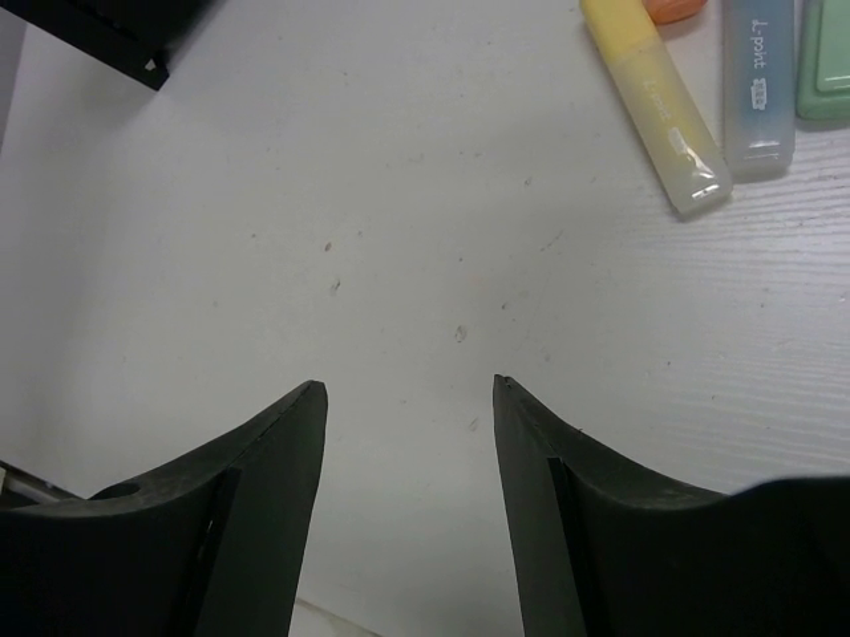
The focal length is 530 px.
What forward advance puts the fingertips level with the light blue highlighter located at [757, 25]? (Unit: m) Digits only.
0.140
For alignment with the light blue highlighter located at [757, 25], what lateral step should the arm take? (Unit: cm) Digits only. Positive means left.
-13.6
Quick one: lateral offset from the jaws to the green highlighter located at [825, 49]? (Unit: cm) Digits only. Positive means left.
-15.1
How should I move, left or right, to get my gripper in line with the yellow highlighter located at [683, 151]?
right
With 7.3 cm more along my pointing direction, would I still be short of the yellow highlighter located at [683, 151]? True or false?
True.
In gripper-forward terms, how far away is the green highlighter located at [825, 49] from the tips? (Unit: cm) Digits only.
11.7
